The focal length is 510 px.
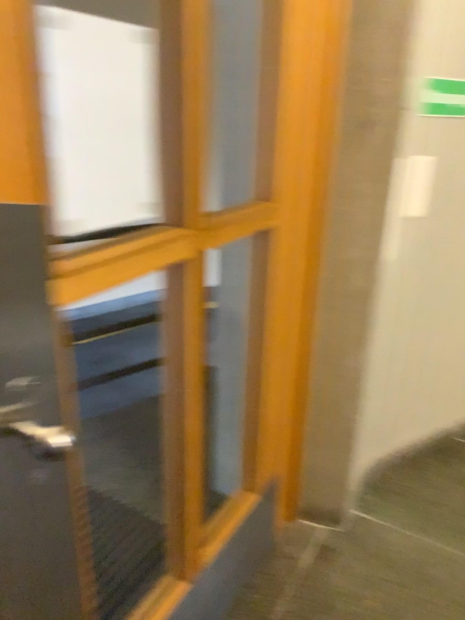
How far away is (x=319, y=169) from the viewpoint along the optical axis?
58.5 inches

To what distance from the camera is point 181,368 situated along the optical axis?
1083mm

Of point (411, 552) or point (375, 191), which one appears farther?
point (411, 552)

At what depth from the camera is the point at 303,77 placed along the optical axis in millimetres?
1299

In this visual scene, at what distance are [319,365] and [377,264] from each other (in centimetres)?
41

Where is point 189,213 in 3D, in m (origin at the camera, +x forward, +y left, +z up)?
(0.99, 0.08, 0.17)

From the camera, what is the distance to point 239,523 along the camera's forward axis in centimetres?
152

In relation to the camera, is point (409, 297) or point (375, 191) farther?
point (409, 297)

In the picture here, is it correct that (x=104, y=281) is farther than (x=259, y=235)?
No

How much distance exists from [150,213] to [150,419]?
180cm

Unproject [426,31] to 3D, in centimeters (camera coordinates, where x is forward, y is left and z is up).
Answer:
(163, -62, 87)

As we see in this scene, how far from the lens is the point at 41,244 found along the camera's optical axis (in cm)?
69

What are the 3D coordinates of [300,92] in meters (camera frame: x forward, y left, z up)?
(1.31, -0.18, 0.54)

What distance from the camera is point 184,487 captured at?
121cm

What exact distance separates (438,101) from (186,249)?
1.22m

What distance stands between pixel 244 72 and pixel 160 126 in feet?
2.19

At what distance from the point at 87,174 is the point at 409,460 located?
2.03 m

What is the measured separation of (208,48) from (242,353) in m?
0.93

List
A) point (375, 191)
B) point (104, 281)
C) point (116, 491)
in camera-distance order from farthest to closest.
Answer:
point (116, 491)
point (375, 191)
point (104, 281)

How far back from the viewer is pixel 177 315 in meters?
1.04

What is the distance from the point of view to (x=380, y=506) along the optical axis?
202cm

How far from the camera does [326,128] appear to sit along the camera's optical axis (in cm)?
144

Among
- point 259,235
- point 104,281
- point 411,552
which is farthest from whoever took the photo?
point 411,552
